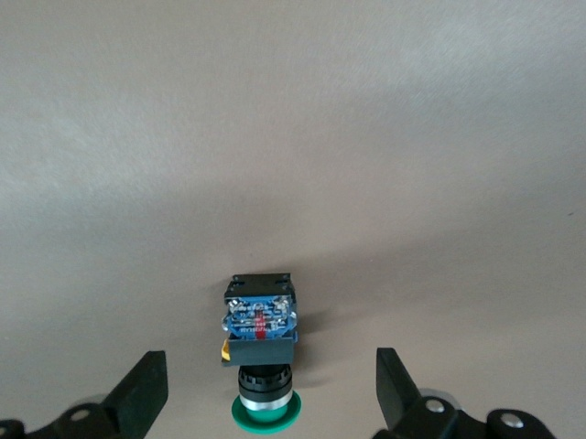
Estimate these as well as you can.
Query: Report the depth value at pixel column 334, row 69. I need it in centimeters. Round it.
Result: About 17 cm
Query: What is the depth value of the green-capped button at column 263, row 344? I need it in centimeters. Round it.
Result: About 18 cm
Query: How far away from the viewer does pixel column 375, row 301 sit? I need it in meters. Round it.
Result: About 0.20 m
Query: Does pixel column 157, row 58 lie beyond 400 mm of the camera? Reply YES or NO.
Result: NO
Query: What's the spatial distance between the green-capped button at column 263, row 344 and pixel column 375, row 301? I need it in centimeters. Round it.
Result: About 7 cm
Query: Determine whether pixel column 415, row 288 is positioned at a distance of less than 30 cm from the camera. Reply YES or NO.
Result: YES
